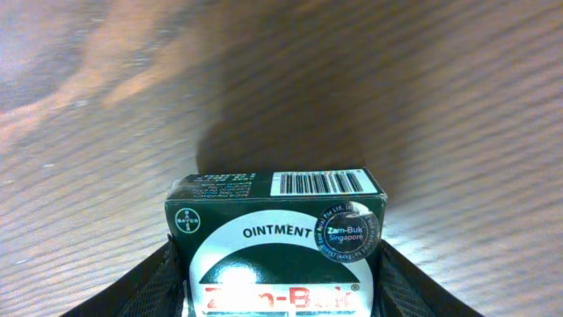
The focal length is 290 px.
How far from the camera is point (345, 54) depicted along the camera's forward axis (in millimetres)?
90

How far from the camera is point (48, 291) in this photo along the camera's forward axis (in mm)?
136

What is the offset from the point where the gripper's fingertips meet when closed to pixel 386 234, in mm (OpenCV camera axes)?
(40, -6, 10)

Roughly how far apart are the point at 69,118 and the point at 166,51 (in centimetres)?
4.8

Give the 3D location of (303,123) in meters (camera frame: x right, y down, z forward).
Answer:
(0.008, -0.011, 0.097)

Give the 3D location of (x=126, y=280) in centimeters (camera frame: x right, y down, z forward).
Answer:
(-3.8, 3.1, 7.1)

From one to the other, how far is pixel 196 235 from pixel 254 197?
0.066 feet

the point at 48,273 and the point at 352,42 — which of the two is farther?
the point at 48,273

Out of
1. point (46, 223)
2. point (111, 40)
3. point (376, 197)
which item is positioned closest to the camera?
point (376, 197)

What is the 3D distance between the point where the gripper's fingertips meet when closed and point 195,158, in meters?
0.047

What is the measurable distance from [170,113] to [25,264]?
0.109 metres

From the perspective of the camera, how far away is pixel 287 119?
0.321 feet

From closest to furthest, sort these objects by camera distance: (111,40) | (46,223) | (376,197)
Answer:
(376,197) → (111,40) → (46,223)

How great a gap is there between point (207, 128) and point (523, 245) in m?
0.119

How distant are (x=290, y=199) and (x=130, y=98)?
71 millimetres

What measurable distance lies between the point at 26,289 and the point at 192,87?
0.133 m

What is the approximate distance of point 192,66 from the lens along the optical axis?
3.81 inches

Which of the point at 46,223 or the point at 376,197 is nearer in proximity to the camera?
the point at 376,197

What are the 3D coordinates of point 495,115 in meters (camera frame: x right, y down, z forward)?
(0.068, -0.013, 0.089)

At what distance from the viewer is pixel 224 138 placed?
0.103m

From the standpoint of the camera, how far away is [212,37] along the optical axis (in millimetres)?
93

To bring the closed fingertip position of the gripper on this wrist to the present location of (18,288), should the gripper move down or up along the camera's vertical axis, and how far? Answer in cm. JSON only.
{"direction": "down", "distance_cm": 2.9}

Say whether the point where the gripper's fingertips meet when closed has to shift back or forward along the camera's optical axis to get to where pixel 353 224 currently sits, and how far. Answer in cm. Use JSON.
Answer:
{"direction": "back", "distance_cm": 1.8}

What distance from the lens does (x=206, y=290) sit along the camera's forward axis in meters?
0.084

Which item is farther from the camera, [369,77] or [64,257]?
[64,257]

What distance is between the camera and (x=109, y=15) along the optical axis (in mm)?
96

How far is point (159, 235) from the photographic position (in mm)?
118
